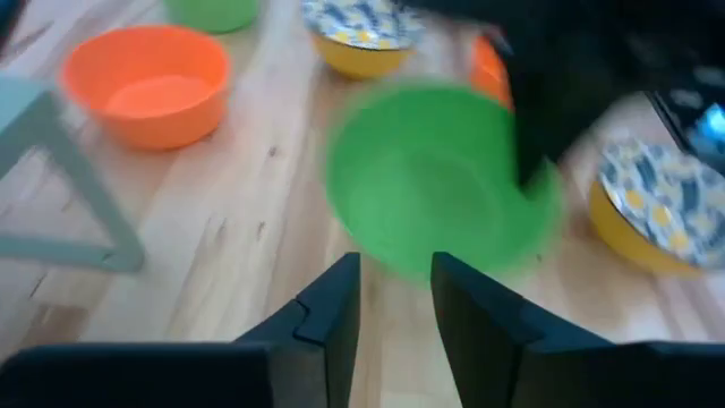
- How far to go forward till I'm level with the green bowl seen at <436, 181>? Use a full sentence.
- The forward distance from the fingertips along the approach axis to the green bowl seen at <436, 181> is 11.5 cm.
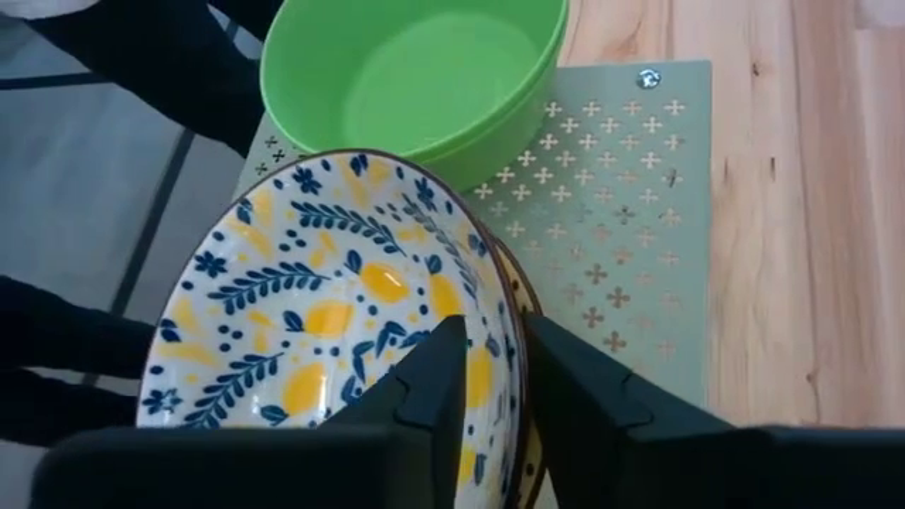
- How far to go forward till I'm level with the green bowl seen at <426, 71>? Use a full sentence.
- The forward distance from the fingertips along the approach axis to the green bowl seen at <426, 71> is 12.7 cm.
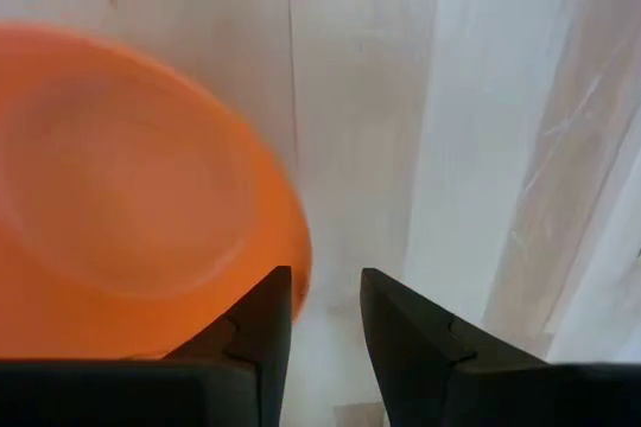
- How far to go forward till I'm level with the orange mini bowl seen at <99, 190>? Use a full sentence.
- The forward distance from the fingertips along the approach axis to the orange mini bowl seen at <99, 190> is 3.1 cm.
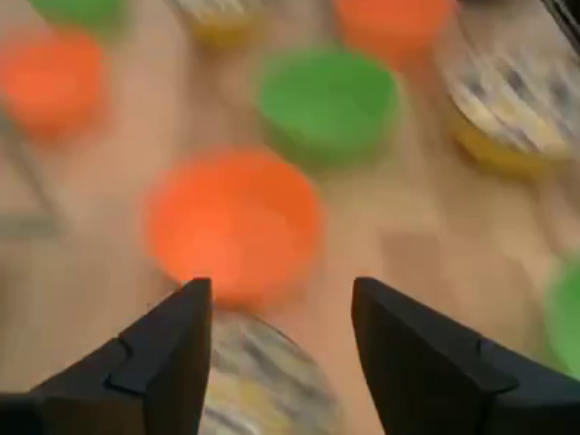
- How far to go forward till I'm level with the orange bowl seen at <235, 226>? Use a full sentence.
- The forward distance from the fingertips along the approach axis to the orange bowl seen at <235, 226> is 23.3 cm.
